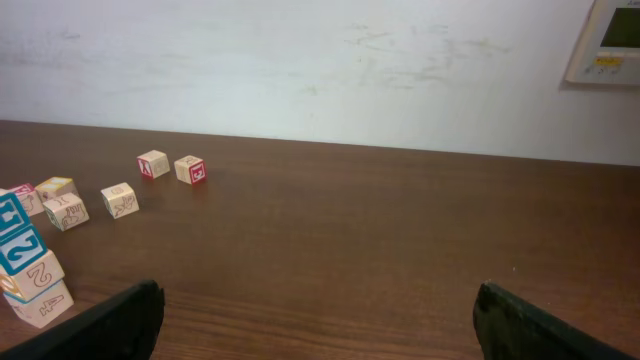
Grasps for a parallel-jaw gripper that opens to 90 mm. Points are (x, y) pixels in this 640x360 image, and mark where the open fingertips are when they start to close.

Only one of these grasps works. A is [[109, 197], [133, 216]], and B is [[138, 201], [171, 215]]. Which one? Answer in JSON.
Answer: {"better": "A", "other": "finger_hits_object"}

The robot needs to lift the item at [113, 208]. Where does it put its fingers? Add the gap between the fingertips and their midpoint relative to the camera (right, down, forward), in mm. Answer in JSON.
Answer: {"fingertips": [[95, 217], [150, 202]], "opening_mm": 62, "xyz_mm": [-244, 39, 407]}

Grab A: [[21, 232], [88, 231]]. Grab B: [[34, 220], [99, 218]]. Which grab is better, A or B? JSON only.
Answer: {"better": "B", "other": "slips"}

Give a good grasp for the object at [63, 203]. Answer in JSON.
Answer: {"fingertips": [[38, 223], [97, 213]]}

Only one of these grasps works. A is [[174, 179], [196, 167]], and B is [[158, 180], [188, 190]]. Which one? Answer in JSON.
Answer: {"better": "A", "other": "misses"}

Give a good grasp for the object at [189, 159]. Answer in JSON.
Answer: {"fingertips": [[169, 178], [213, 171]]}

